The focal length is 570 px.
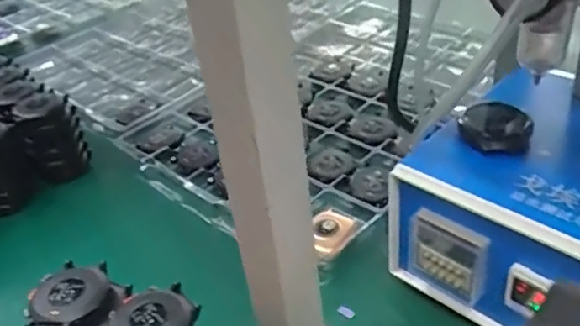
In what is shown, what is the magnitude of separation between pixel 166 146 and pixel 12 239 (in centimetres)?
17.9

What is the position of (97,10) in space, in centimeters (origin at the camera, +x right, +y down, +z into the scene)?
(-33.1, -26.2, 98.5)

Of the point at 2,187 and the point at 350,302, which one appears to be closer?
the point at 350,302

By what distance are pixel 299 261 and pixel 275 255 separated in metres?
0.022

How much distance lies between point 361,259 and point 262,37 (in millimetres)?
262

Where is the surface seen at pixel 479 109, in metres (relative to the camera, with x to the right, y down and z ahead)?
(0.130, -0.036, 0.392)

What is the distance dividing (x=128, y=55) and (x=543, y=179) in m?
0.638

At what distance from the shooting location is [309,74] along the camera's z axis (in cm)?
68.9

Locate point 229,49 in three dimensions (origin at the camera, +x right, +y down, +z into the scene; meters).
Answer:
(-0.024, -0.044, 0.224)

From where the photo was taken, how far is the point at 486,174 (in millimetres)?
360

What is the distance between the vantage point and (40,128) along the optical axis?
0.556 meters

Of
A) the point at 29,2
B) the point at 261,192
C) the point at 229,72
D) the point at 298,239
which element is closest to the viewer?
the point at 229,72

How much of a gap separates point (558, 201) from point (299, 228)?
154 millimetres

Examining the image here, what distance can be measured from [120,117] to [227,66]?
0.477 m

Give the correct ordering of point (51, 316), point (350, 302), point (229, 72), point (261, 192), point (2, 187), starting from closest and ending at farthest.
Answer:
point (229, 72) < point (261, 192) < point (51, 316) < point (350, 302) < point (2, 187)

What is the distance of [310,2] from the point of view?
87.4cm

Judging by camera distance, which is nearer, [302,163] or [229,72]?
[229,72]

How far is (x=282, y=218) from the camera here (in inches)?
11.32

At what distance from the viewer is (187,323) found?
328 millimetres

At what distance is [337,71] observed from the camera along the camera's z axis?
0.697 metres

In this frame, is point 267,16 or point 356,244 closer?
point 267,16

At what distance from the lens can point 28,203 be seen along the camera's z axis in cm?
55.0

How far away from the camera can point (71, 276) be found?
364mm
